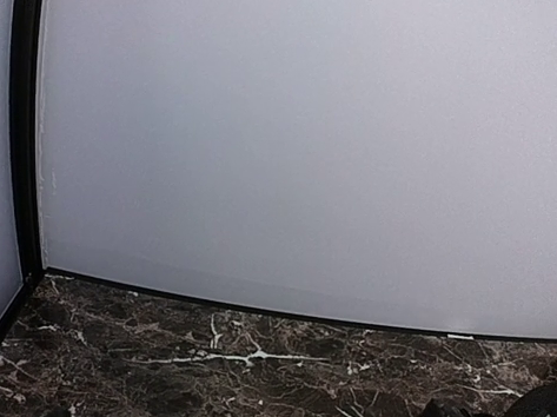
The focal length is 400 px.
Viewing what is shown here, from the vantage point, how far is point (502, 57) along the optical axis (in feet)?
1.62

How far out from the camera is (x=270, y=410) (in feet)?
1.53

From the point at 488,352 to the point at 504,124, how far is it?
417mm

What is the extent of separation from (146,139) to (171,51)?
12.4 cm

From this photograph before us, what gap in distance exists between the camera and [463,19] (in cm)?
47.1

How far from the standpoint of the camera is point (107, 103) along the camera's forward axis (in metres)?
0.49

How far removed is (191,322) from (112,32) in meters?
0.42

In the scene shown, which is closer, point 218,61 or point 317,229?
point 218,61

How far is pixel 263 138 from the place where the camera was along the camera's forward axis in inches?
20.88

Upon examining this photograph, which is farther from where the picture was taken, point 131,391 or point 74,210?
point 74,210

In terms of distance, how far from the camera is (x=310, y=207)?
1.906 ft

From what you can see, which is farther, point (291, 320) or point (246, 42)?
point (291, 320)

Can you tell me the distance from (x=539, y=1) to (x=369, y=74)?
303 mm

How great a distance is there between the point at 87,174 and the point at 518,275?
76.6 cm

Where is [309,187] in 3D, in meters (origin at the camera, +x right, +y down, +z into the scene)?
(0.043, -0.029, 0.568)

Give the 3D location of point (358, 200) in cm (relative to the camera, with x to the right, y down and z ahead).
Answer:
(11.6, -1.1, 58.1)

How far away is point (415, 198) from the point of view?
58.6cm

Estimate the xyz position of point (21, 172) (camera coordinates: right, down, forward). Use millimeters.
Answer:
(-370, -55, 502)

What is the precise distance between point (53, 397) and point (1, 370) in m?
0.08

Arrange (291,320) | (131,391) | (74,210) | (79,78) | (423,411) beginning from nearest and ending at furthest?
(131,391) → (79,78) → (423,411) → (74,210) → (291,320)

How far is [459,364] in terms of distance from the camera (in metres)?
0.62

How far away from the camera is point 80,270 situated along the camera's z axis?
60.7 cm

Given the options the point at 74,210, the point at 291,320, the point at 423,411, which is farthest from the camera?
the point at 291,320
